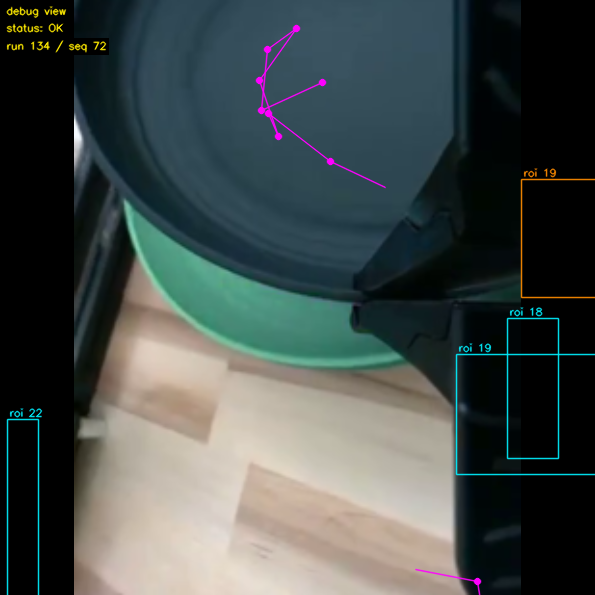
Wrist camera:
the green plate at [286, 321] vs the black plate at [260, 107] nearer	The black plate
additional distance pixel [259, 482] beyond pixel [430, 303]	128 mm
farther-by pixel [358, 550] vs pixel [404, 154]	23 mm
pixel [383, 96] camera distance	146 mm
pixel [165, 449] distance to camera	229 mm
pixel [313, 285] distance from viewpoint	109 mm
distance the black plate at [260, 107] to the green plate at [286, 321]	83 mm
